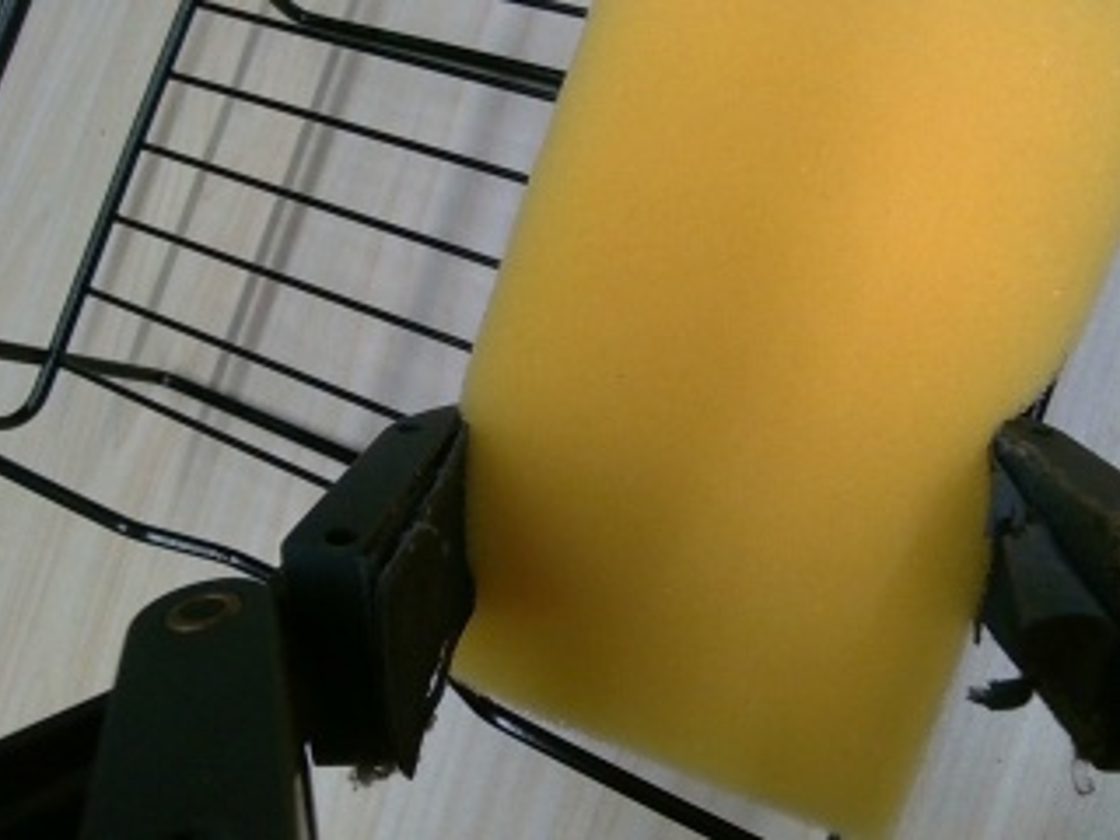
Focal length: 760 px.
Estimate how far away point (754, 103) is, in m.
0.09
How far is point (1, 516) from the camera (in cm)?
21.4
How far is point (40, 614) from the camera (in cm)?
20.8
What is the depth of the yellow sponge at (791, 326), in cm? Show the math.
Physical size ≈ 6.7 cm
Edge pixels: (521, 221), (1010, 412)
Size in pixels = √((1010 - 521)² + (412 - 221)²) = 525 px
Distance = focal length · physical size / size in pixels = 760 · 6.7 / 525 = 9.7 cm
